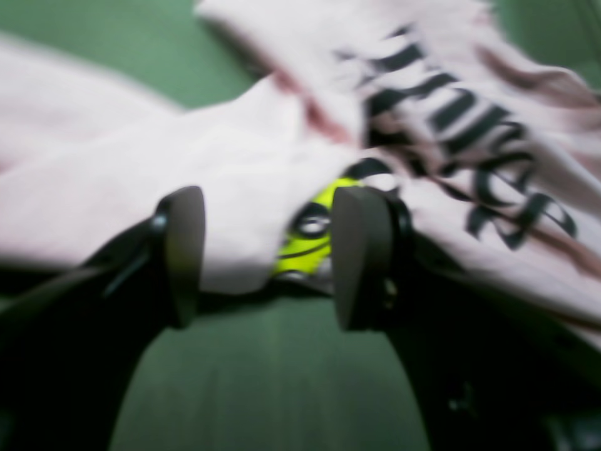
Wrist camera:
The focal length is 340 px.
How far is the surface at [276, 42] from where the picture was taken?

It's about 9.9 inches away.

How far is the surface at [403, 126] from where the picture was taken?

It's about 9.2 inches away.

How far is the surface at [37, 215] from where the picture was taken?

It's about 6.5 inches away.

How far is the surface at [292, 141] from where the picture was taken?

It's about 8.6 inches away.

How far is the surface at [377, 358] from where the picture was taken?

It's about 7.8 inches away.

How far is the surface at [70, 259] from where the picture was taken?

It's about 6.4 inches away.

